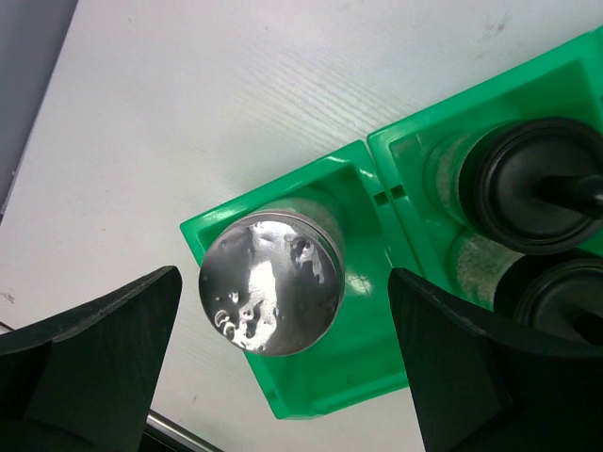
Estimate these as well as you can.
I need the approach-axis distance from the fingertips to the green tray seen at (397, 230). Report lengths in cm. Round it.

5 cm.

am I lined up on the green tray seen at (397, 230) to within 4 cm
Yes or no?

No.

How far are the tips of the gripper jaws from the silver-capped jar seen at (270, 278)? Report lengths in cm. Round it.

1 cm.

